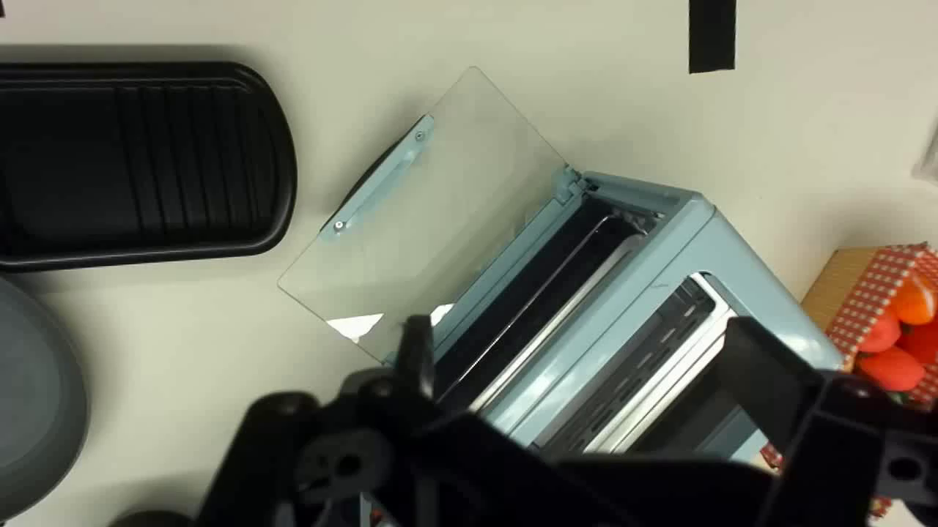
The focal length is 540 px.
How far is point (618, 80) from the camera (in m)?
0.51
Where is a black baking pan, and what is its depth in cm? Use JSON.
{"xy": [148, 158], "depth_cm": 43.8}
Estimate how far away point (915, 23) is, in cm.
55.6
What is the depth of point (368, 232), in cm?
49.1
